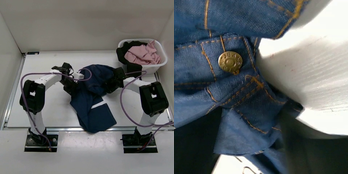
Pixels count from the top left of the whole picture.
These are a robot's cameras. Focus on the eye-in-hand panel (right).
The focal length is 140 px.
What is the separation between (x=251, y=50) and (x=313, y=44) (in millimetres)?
49

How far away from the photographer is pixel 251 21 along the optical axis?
0.088 meters

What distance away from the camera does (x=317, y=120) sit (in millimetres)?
143

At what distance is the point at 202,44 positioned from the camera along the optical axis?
0.116 m

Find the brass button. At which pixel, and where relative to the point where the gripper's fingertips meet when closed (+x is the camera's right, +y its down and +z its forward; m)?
(229, 62), offset (-0.015, -0.040, -0.029)

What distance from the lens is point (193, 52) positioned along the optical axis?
0.395 feet

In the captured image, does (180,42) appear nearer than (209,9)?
No

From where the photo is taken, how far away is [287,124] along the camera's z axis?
3.60 inches

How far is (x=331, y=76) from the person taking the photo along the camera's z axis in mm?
98

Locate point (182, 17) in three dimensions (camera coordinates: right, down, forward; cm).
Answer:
(-5.5, -4.9, 9.8)

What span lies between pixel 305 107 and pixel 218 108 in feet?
0.266

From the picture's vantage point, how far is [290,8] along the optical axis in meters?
0.079

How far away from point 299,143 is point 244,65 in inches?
3.35

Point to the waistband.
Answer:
[194, 64]

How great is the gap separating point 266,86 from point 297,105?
3.9 centimetres

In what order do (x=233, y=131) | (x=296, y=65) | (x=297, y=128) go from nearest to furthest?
(x=297, y=128) < (x=296, y=65) < (x=233, y=131)

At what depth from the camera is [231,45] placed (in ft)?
0.374

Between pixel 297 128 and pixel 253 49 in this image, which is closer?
pixel 297 128

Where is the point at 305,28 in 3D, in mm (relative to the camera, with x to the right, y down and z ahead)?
(26, -34, 85)
